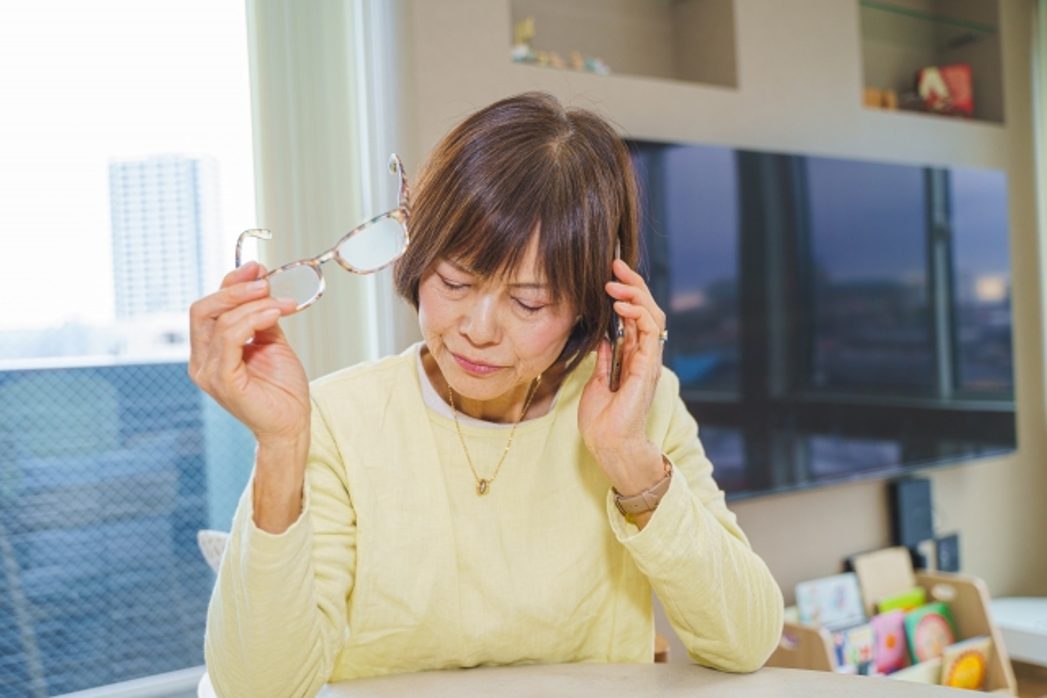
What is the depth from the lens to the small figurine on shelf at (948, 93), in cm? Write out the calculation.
Edge pixels: (916, 89), (972, 89)
Real size across the line of sight: about 22.4 cm
Size in the image = 972 - 916 = 56 px
Focal length: about 900 px
Distance from the camera = focal length * real size / size in the image = 900 * 22.4 / 56 = 360.0 cm
